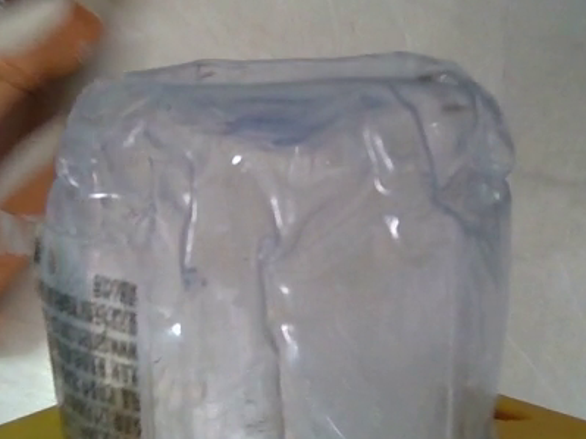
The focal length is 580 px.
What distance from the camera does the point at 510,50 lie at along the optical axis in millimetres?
175

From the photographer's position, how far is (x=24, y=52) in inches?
6.07

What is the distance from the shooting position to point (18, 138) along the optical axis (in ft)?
0.52

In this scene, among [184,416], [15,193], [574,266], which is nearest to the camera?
[184,416]

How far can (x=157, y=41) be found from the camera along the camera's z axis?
18.5 cm

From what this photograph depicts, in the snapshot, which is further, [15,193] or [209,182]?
[15,193]

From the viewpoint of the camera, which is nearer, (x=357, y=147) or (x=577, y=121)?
(x=357, y=147)

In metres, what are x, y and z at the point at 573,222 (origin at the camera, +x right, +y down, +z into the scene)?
(0.087, 0.001, 0.181)

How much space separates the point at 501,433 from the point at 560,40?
14.1cm

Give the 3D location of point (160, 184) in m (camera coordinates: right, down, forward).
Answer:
(-0.014, -0.004, 0.062)

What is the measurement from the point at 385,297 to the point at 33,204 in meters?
0.14

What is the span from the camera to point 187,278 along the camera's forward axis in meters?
0.06

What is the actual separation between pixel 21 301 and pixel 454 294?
18.0 cm

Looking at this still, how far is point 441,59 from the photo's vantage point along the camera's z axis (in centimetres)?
17.8

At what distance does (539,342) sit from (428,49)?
0.10 m

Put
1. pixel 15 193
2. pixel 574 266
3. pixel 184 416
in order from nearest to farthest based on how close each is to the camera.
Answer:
pixel 184 416 < pixel 15 193 < pixel 574 266

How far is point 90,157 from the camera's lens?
0.212ft

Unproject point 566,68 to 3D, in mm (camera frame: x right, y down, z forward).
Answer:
(83, -46, 175)

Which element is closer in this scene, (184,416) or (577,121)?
(184,416)

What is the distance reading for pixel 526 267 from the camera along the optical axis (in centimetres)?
18.4

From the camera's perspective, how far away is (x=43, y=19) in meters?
0.15

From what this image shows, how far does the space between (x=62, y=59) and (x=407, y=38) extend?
103mm
